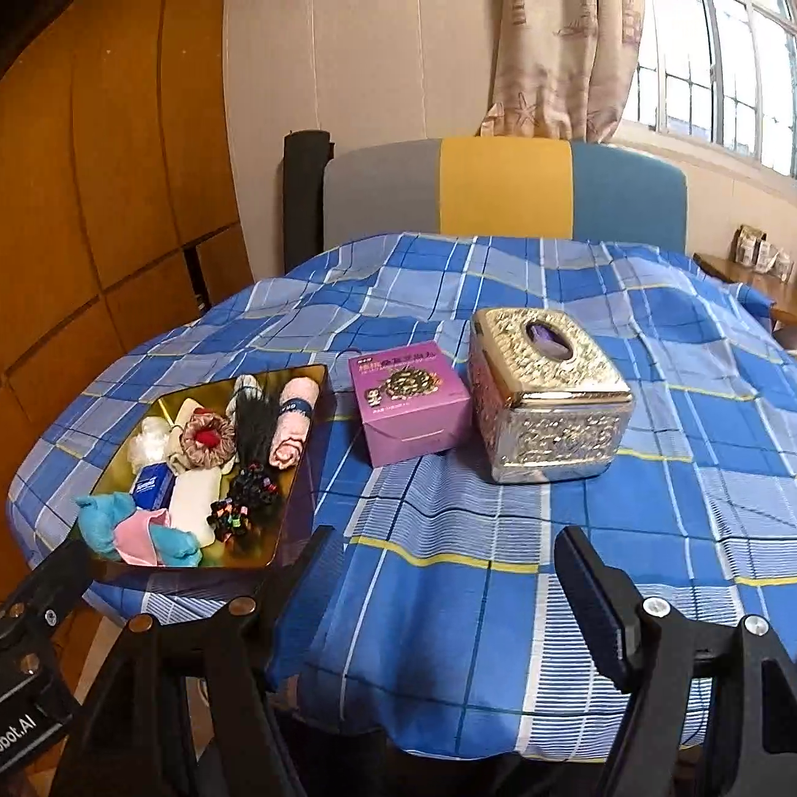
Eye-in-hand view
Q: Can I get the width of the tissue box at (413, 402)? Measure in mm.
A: 102 millimeters
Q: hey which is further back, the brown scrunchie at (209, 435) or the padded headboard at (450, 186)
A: The padded headboard
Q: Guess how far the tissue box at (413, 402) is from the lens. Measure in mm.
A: 340 millimeters
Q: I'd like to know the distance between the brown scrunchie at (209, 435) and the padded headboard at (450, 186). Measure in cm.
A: 94.3 centimeters
